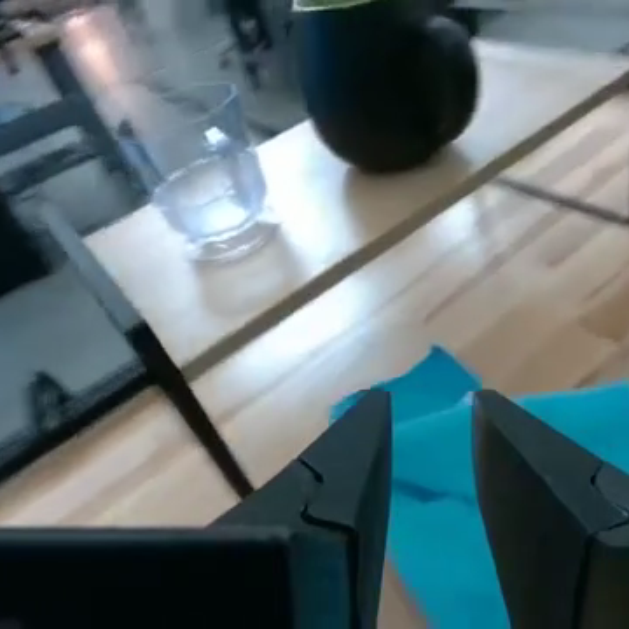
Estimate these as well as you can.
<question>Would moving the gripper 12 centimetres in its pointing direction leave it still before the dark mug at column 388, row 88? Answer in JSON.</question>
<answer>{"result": true}</answer>
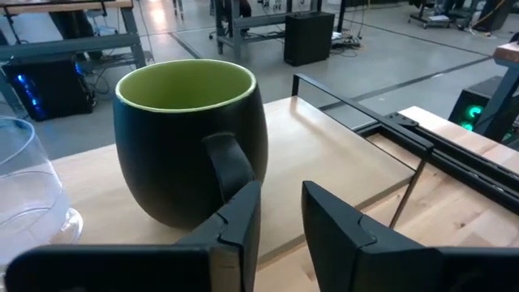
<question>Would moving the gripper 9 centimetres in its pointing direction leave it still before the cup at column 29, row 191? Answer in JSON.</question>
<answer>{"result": false}</answer>
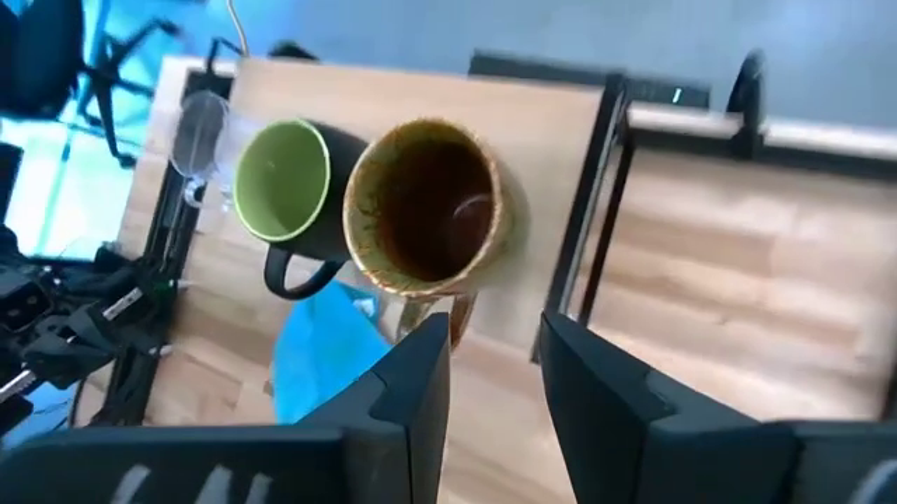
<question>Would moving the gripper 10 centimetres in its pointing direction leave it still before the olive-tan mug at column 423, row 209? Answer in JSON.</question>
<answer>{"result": true}</answer>
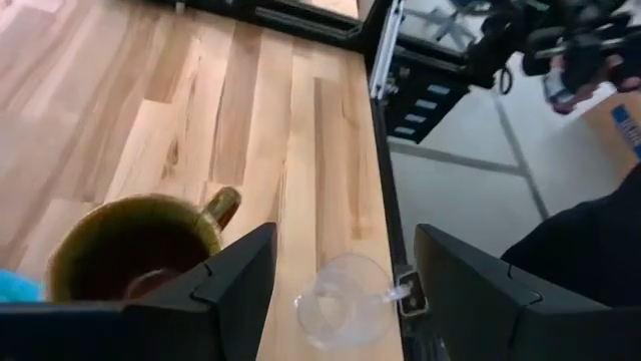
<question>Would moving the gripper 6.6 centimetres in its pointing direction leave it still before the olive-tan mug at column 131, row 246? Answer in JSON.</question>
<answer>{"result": true}</answer>
